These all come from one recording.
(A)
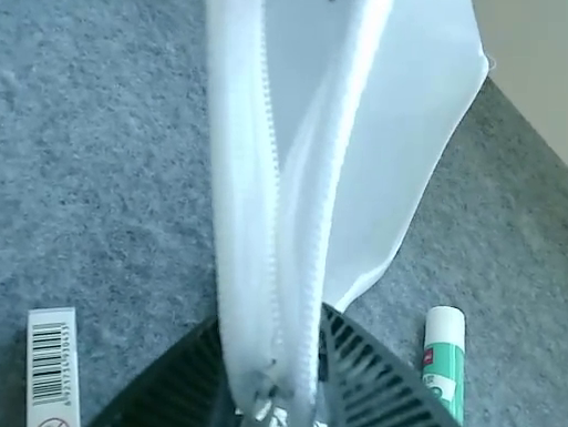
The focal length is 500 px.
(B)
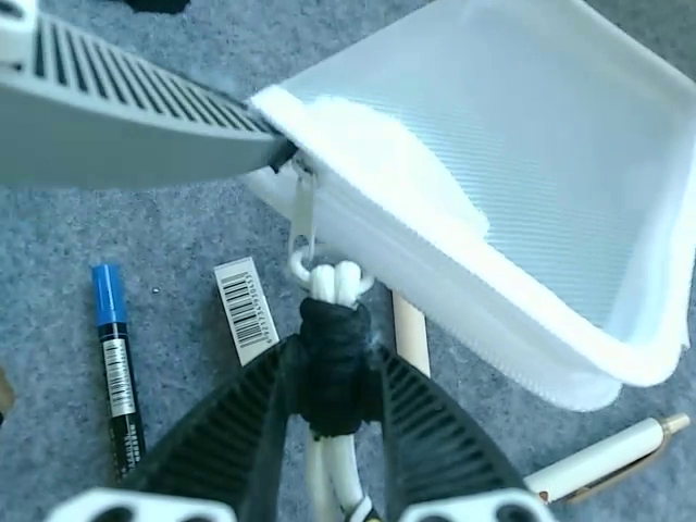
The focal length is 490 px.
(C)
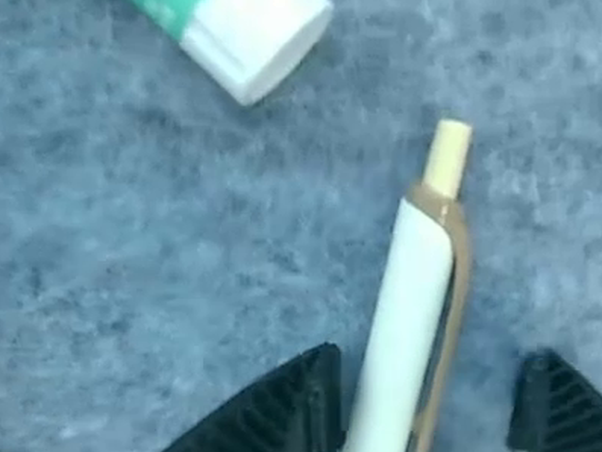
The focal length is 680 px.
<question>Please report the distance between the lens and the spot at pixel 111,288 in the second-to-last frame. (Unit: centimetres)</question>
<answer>approx. 19.0 centimeters</answer>
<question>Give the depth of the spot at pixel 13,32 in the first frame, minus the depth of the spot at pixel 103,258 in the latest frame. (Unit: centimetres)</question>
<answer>14.0 centimeters</answer>
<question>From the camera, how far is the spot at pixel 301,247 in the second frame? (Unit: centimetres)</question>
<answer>approx. 12.5 centimeters</answer>
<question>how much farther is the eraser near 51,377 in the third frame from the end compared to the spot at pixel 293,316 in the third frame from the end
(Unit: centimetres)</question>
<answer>approx. 8.0 centimeters</answer>
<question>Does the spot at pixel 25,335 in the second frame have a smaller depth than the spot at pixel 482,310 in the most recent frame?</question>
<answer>no</answer>
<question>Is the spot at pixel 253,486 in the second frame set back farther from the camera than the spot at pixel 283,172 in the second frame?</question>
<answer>no</answer>
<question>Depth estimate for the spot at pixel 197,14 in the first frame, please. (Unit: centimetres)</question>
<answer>approx. 33.9 centimeters</answer>
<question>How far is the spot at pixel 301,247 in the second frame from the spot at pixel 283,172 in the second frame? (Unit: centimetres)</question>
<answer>approx. 2.3 centimeters</answer>
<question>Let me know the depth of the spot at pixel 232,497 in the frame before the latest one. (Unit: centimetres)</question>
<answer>approx. 7.9 centimeters</answer>
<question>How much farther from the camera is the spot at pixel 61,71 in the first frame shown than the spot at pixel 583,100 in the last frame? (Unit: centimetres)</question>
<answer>16.2 centimeters</answer>
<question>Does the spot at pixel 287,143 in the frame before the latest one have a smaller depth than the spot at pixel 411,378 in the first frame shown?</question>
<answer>no</answer>
